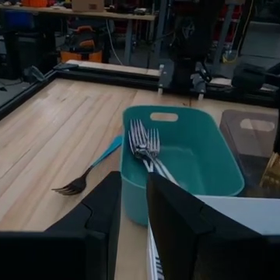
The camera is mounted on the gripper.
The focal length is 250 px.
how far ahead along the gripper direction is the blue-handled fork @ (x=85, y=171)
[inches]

10.6

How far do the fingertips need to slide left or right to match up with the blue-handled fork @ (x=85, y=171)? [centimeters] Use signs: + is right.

-5.7

